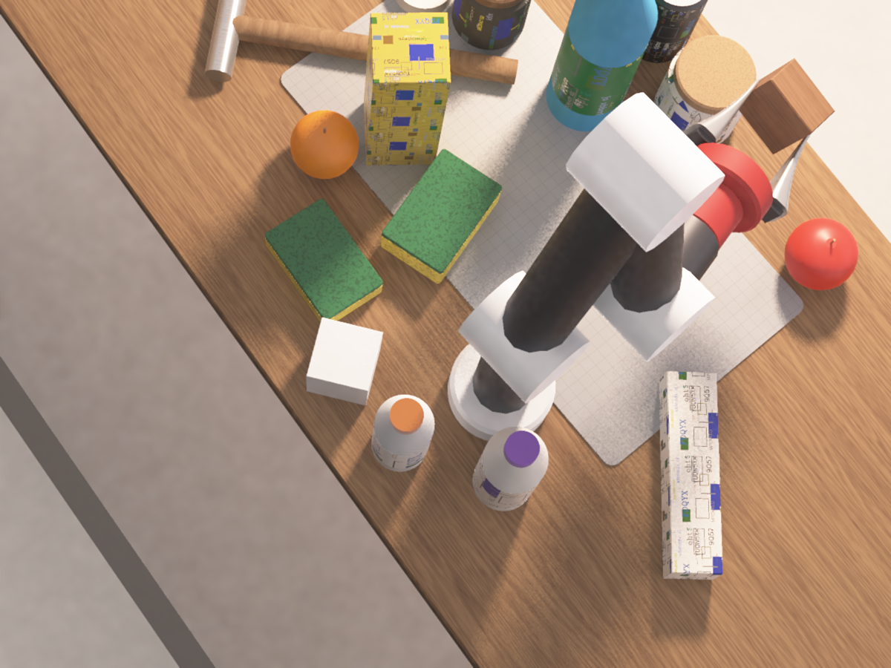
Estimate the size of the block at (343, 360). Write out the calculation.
Actual span: about 7.1 cm
Edge pixels: (334, 397), (352, 325)
Span in the image = sqrt((352 - 334)^2 + (397 - 325)^2) = 74 px
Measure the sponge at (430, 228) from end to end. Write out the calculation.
Actual span: about 11.3 cm
Edge pixels: (406, 263), (474, 168)
Span in the image = sqrt((474 - 406)^2 + (263 - 168)^2) = 117 px
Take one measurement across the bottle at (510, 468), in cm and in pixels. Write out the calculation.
Actual span: about 5.4 cm
Edge pixels: (482, 455), (538, 482)
Span in the image = sqrt((538 - 482)^2 + (482 - 455)^2) = 62 px
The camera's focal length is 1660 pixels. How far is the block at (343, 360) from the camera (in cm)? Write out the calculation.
Distance from the camera = focal length * actual span / span in the image = 1660 * 7.1 / 74 = 159.3 cm
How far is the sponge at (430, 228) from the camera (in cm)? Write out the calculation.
Distance from the camera = focal length * actual span / span in the image = 1660 * 11.3 / 117 = 160.3 cm
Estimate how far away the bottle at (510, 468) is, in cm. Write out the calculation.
Distance from the camera = focal length * actual span / span in the image = 1660 * 5.4 / 62 = 144.6 cm
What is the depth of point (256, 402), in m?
2.394
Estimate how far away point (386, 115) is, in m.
1.517
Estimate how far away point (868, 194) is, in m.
2.557
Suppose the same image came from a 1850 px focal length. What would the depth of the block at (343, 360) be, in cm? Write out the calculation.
Distance from the camera = focal length * actual span / span in the image = 1850 * 7.1 / 74 = 177.5 cm
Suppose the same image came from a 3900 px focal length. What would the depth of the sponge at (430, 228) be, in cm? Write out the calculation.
Distance from the camera = focal length * actual span / span in the image = 3900 * 11.3 / 117 = 376.7 cm
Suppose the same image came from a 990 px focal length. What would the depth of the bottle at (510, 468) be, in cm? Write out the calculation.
Distance from the camera = focal length * actual span / span in the image = 990 * 5.4 / 62 = 86.2 cm
